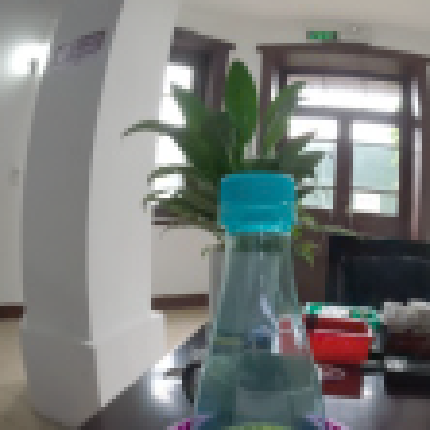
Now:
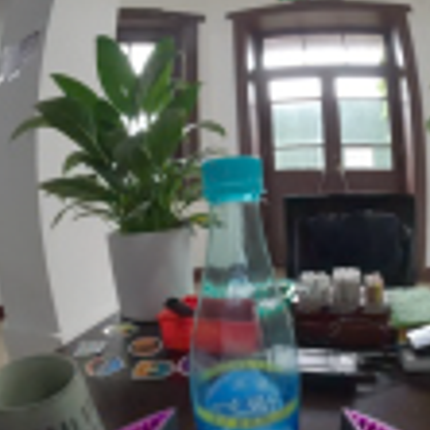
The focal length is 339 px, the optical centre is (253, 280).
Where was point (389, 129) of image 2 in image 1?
[398, 177]
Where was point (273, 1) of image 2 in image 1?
[302, 39]
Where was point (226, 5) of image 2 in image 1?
[257, 37]
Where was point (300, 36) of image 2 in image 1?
[322, 77]
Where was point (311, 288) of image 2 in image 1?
[395, 315]
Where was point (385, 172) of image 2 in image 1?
[390, 218]
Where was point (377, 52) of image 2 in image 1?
[394, 100]
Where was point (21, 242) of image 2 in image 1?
[60, 243]
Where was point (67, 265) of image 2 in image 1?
[106, 274]
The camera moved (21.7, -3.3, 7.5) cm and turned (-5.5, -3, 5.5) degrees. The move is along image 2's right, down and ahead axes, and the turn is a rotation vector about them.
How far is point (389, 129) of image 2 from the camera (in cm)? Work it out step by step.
In image 1: (398, 177)
Lens distortion: too large to triangulate
Estimated depth ≈ 312.9 cm
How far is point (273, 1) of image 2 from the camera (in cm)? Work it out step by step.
In image 1: (302, 39)
Lens distortion: too large to triangulate
Estimated depth ≈ 270.2 cm
